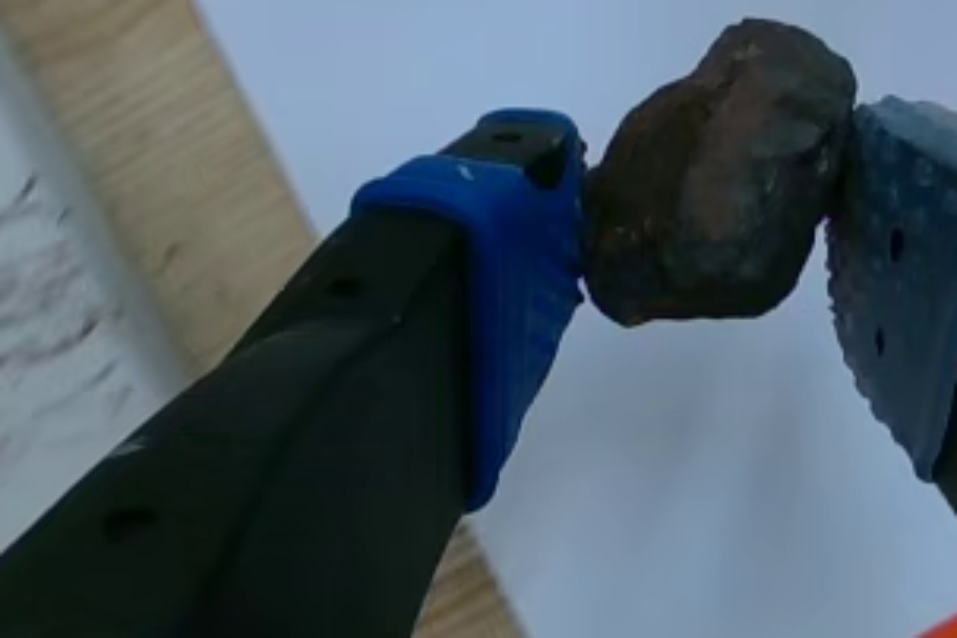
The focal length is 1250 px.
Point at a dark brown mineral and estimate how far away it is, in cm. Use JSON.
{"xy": [709, 187], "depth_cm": 12.7}
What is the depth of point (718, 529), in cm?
15.9
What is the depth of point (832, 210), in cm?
14.2
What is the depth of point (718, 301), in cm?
13.3
